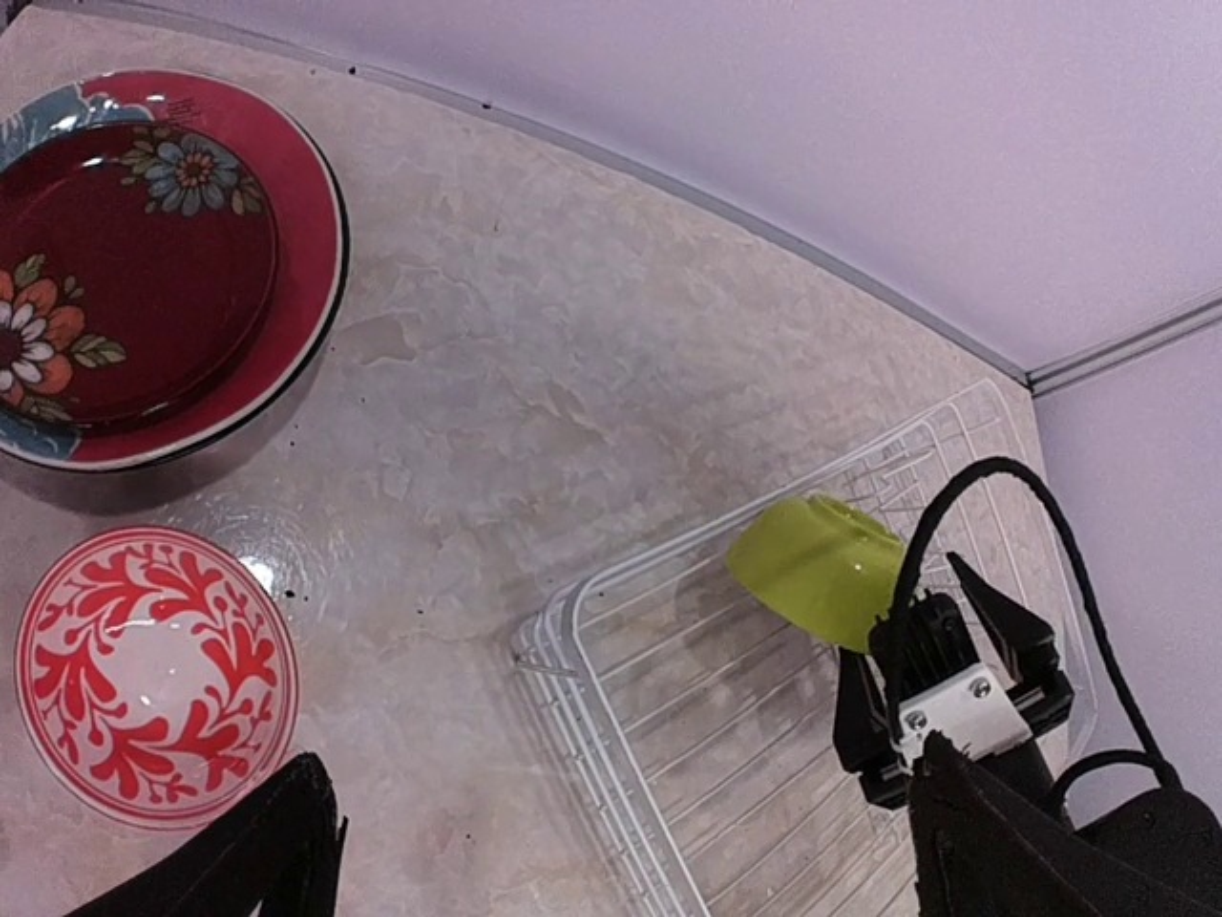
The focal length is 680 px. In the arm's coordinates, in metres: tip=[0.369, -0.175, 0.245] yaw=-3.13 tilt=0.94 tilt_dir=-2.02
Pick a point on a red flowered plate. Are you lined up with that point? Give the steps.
Red flowered plate: pixel (155, 650)
Going straight down, the gripper lands at: (358, 723)
Error right in the picture ≈ -0.097 m
Error up in the picture ≈ 0.023 m
Picture right, in the arm's axes = (cos(yaw), sin(yaw)) = (cos(-3.13), sin(-3.13)) = (-1.000, -0.012)
Picture up, in the arm's axes = (-sin(yaw), cos(yaw)) = (0.012, -1.000)
Move = error right * picture right + error up * picture up = -0.097 * (-1.000, -0.012) + 0.023 * (0.012, -1.000) = (0.097, -0.022) m
Goal = tip + move = (0.369, -0.175) + (0.097, -0.022) = (0.466, -0.197) m
Distance to move = sqrt(0.097^2 + (-0.022)^2) = 0.099 m
Lined up (within 0.02 m)? 0.099 >= 0.02, so no
